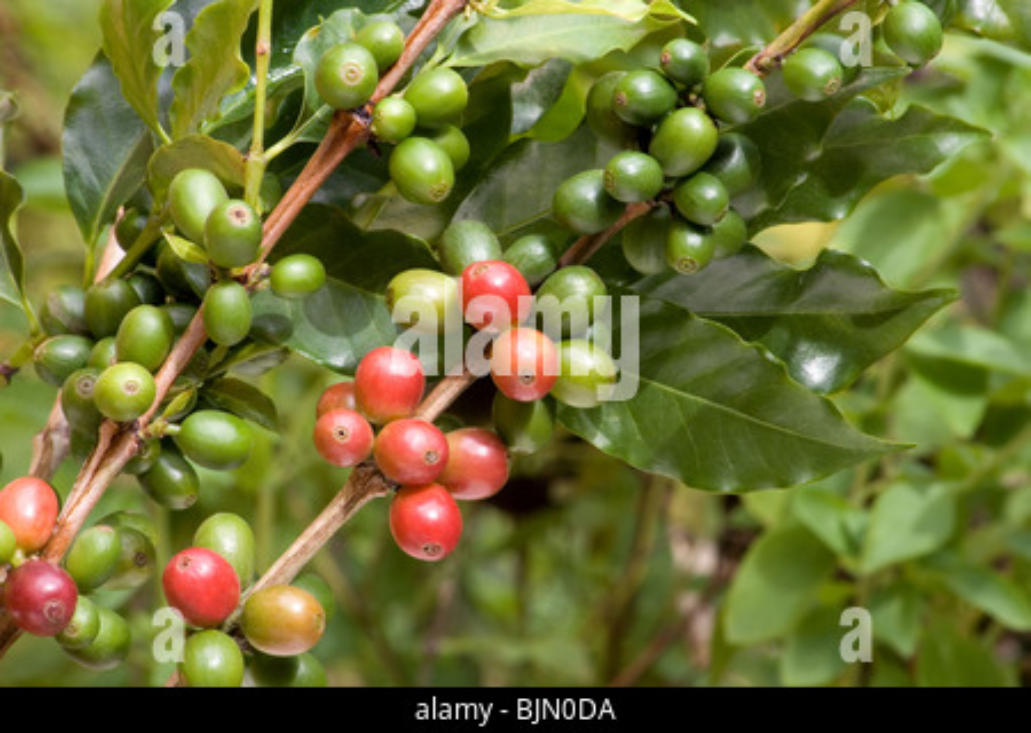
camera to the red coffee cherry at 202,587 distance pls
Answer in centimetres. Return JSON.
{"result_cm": 32.9}

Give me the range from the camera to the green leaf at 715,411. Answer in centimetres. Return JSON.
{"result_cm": 36.1}

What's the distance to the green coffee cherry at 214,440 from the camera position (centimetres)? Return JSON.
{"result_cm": 34.1}

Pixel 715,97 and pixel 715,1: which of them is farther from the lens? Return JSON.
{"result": "pixel 715,1"}

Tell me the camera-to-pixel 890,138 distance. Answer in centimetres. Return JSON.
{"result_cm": 36.7}

